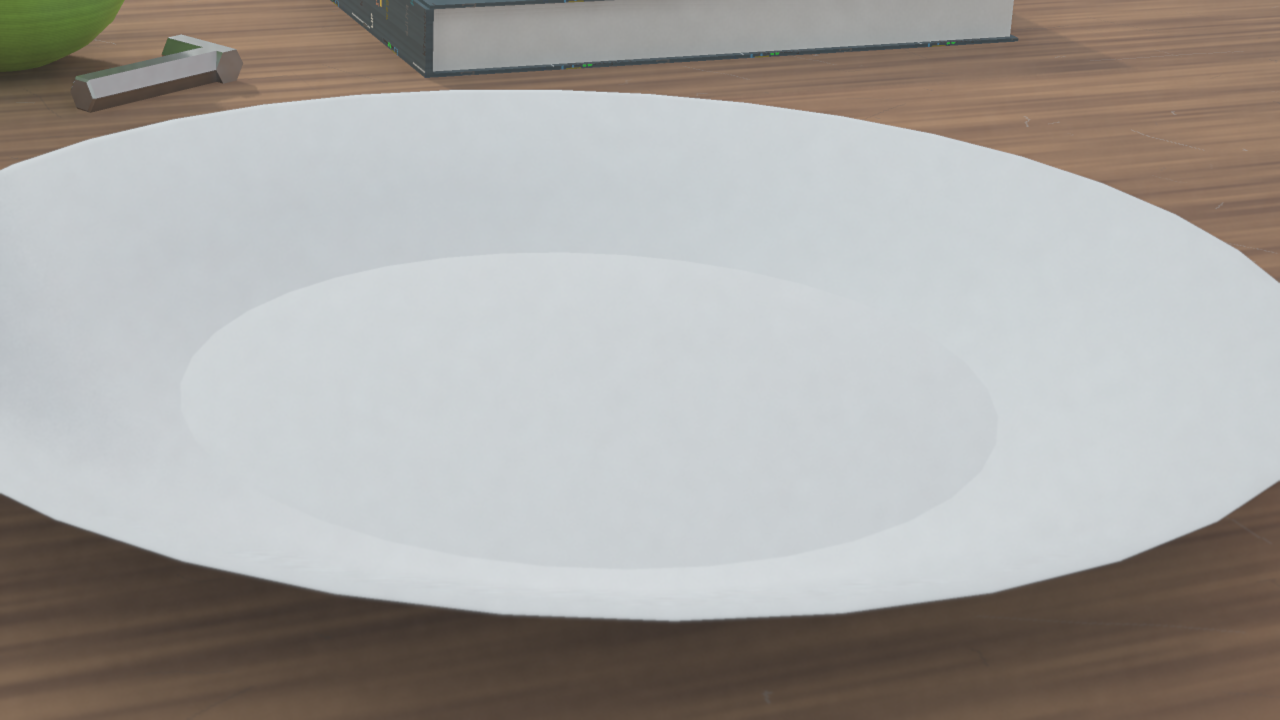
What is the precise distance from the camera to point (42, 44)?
558 mm

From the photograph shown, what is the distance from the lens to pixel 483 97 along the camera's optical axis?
0.495 m

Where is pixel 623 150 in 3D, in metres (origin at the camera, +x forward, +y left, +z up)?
(0.486, 0.003, 0.042)

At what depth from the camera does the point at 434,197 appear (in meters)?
0.470

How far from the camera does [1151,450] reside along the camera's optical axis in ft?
1.186

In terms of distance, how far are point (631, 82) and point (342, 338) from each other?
19.9cm

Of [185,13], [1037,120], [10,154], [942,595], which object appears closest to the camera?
[942,595]

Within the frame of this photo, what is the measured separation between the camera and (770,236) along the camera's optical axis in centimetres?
46.5

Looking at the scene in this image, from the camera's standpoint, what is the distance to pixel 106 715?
301 mm

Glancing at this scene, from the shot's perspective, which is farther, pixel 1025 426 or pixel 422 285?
pixel 422 285

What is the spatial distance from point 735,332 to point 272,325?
81mm

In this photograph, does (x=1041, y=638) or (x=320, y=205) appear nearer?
(x=1041, y=638)

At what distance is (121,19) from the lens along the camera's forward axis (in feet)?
2.065

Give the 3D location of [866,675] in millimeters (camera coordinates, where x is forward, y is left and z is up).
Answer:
(320, -30, -42)

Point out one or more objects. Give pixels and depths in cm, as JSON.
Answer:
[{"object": "plate", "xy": [618, 355], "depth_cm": 41.3}]

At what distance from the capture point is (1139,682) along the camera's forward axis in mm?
322

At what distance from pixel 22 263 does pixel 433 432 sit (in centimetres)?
8.2

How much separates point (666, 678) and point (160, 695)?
0.066 meters
